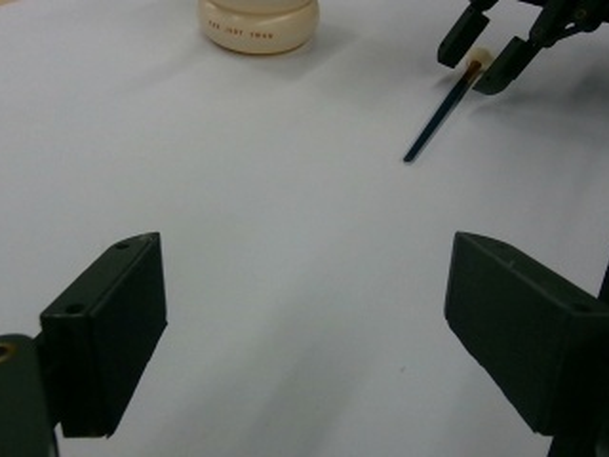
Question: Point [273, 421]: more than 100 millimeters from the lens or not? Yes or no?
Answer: Yes

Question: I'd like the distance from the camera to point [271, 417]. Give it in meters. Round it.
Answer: 0.16

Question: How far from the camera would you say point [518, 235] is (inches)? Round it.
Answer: 9

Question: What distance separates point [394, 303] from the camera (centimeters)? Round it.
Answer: 20

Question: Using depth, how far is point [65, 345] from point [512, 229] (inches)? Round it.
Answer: 9

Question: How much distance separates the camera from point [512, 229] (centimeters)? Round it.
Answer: 24

